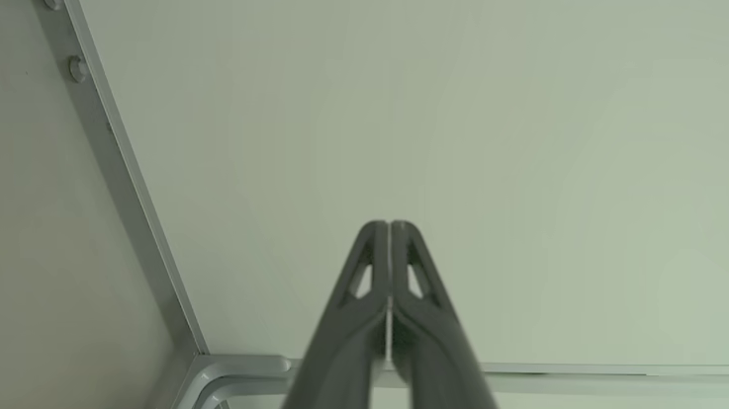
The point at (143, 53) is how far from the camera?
24.8 in
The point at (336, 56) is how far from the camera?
23.8 in
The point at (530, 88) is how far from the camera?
23.4 in
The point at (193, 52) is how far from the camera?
24.5 in
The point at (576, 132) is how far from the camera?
24.3 in
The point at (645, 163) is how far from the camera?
24.5 in
